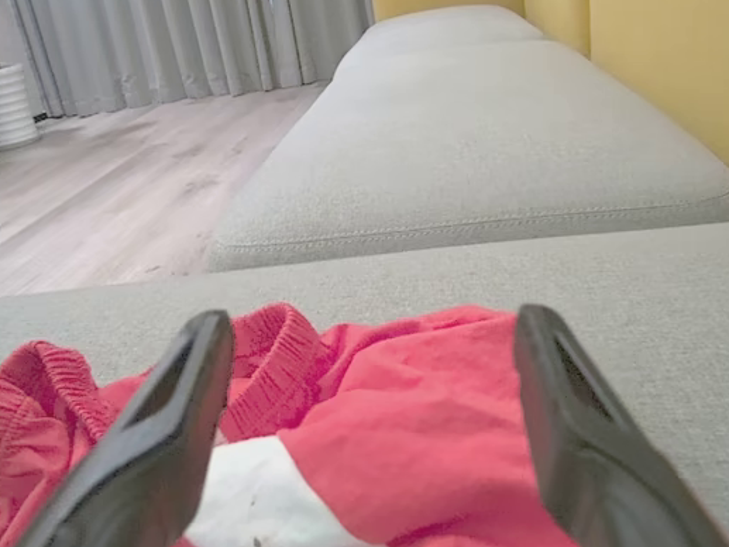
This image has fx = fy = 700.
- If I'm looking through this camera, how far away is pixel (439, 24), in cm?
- 203.9 cm
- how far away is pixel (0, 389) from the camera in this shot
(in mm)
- 259 mm
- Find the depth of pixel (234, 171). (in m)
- 2.288 m
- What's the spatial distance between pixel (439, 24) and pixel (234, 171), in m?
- 0.795 m
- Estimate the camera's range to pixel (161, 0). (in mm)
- 3625 mm
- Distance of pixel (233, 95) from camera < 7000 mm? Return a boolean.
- True
